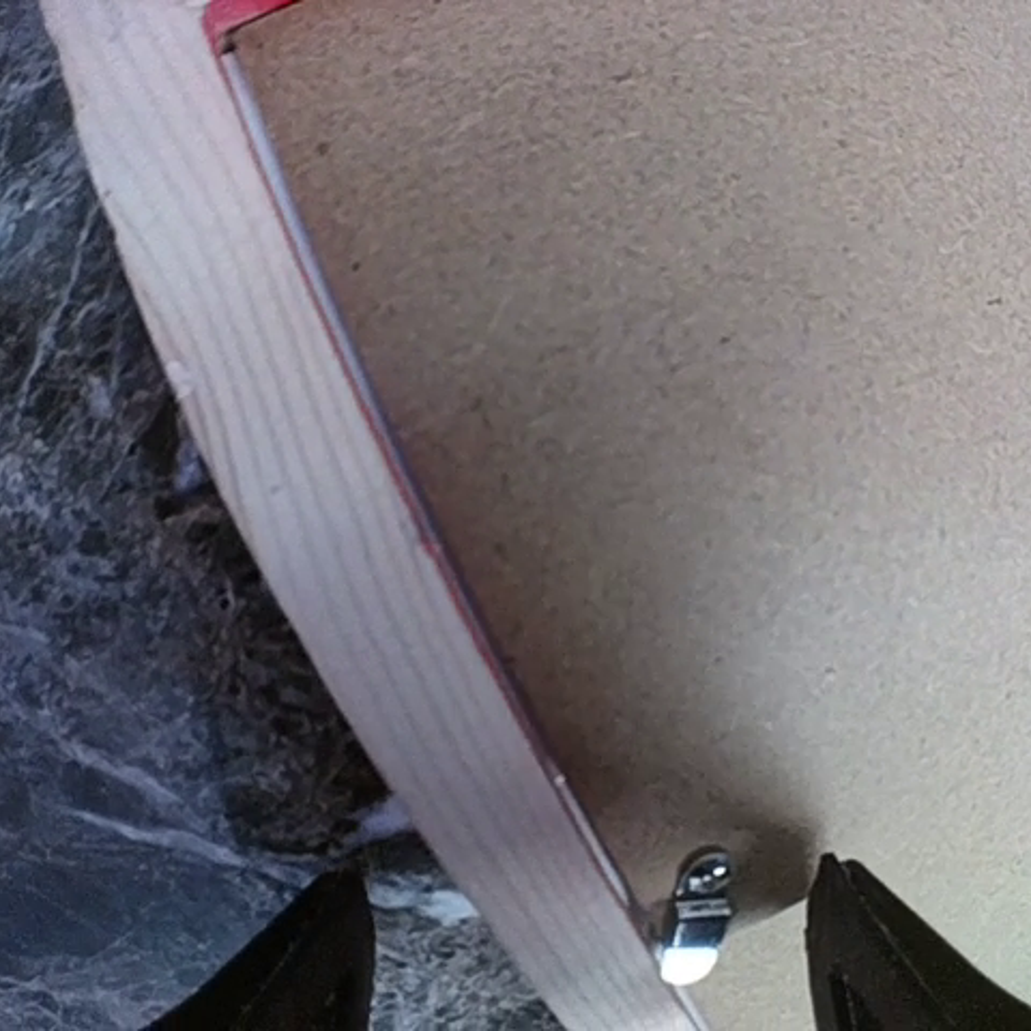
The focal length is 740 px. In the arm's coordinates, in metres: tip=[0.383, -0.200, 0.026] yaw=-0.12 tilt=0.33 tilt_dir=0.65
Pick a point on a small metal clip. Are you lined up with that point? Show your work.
Small metal clip: at (701, 907)
Going straight down, the gripper lands at: (578, 876)
Gap right in the image ≈ 0.019 m
Gap up in the image ≈ -0.009 m
Image right, in the arm's axes = (cos(yaw), sin(yaw)) = (cos(-0.12), sin(-0.12)) = (0.993, -0.120)
Image up, in the arm's axes = (-sin(yaw), cos(yaw)) = (0.120, 0.993)
Move = gap right · image right + gap up · image up = 0.019 · (0.993, -0.120) + (-0.009) · (0.120, 0.993) = (0.018, -0.011) m
Target = tip + move = (0.383, -0.200) + (0.018, -0.011) = (0.401, -0.211) m
Distance to move = √(0.018² + (-0.011)²) = 0.021 m
Lined up (within 0.02 m)? 0.021 ≥ 0.02, so no
